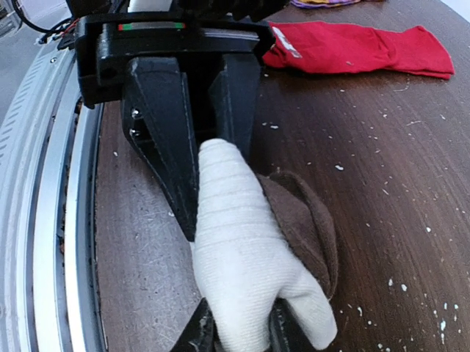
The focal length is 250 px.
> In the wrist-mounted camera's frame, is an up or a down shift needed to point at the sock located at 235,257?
up
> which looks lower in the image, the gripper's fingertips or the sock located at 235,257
the gripper's fingertips
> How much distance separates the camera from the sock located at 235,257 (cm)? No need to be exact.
8 centimeters
